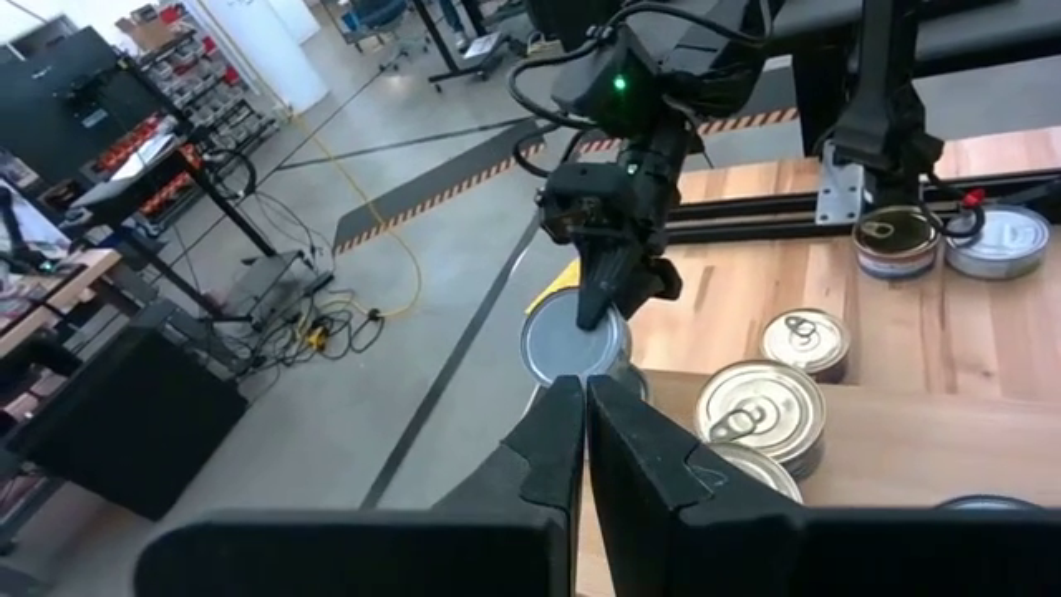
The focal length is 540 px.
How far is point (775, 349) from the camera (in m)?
0.57
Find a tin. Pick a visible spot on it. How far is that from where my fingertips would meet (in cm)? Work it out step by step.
Where the fingertips would meet: at (584, 397), depth ≈ 11.0 cm
Tin: at (760, 407), depth ≈ 37.1 cm
Ahead = object depth - fingertip depth = 37.1 - 11.0 = 26.1 cm
Right of the fingertips ≈ 14.6 cm
Down from the fingertips ≈ 5.3 cm
Total distance = √(ahead² + right² + down²) = √(26.1² + 14.6² + 5.3²) = 30.4 cm
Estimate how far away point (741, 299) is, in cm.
68.9
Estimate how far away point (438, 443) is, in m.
1.89
